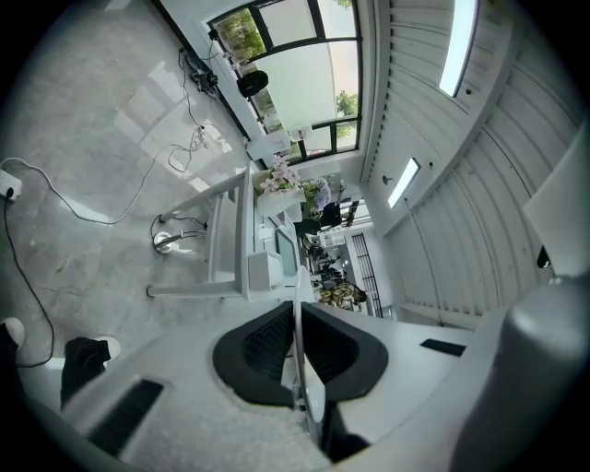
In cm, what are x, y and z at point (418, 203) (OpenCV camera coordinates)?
(211.3, -51.7, 191.4)

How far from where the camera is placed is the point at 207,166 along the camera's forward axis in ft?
4.428

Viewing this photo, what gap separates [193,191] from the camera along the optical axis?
3.647ft

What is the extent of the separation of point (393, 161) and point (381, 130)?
0.795m

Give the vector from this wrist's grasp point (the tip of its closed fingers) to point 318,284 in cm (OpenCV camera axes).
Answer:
(41.2, 87.0, 229.8)

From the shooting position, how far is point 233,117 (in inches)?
79.71

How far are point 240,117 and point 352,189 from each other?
4.079 metres

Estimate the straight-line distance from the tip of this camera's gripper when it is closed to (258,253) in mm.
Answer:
324

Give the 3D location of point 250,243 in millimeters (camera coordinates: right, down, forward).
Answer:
(-151, 36, 455)

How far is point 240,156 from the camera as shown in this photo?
2.172m

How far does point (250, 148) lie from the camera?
2447mm

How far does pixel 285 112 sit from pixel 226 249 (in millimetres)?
3115

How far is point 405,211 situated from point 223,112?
150.63 inches

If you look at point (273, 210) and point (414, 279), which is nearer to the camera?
point (273, 210)

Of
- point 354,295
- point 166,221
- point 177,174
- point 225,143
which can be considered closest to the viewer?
point 166,221

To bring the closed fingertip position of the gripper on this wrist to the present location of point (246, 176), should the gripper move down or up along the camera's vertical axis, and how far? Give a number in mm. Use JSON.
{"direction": "up", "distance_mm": 295}

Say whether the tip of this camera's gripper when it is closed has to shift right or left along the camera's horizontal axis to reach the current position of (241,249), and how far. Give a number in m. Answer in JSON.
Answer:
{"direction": "left", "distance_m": 0.178}

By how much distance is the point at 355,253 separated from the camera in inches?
317.39

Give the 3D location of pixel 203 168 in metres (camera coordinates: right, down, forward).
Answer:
(-0.996, -0.707, 1.271)

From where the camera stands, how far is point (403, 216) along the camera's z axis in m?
2.396

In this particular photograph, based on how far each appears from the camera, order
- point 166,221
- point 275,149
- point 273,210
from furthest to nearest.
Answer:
point 275,149 → point 166,221 → point 273,210

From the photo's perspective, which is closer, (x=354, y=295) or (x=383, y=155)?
(x=354, y=295)

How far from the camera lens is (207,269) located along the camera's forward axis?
1.669 feet

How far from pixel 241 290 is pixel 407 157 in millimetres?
3126

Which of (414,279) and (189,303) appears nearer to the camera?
(189,303)

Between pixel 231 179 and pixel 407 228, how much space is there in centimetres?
340.5

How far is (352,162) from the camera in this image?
3520 mm
